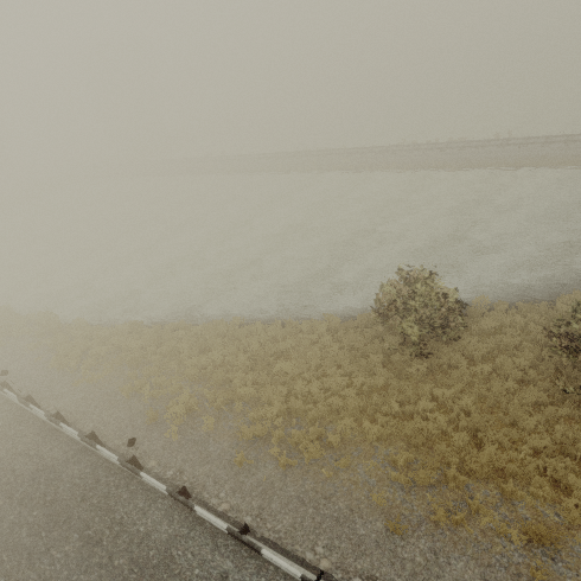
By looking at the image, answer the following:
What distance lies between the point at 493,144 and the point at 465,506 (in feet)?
93.3

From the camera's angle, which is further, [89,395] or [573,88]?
[573,88]

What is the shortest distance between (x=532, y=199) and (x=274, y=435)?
20.8m

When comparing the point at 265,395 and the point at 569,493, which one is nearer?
the point at 569,493

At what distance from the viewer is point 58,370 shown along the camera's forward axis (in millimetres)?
16616

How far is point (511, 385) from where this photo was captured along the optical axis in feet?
35.6

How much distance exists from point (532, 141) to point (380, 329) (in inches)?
981

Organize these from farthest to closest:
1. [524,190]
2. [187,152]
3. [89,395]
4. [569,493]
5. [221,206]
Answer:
[187,152]
[221,206]
[524,190]
[89,395]
[569,493]

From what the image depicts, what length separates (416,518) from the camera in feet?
27.6

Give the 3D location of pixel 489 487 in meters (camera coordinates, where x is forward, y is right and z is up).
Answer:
(8.68, 4.73, -4.70)

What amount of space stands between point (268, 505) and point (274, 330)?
23.4ft

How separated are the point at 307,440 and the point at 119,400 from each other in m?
7.62

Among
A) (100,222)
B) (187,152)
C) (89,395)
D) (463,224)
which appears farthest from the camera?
(187,152)

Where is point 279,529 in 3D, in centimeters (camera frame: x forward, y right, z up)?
(888, -26, -572)

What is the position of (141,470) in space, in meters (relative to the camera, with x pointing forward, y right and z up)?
(11.09, -4.33, -5.27)

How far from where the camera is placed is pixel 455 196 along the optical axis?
25.0 m

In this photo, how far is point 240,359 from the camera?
550 inches

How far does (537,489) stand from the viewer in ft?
27.1

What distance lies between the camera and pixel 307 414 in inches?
460

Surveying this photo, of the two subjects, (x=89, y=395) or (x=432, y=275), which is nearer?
(x=432, y=275)
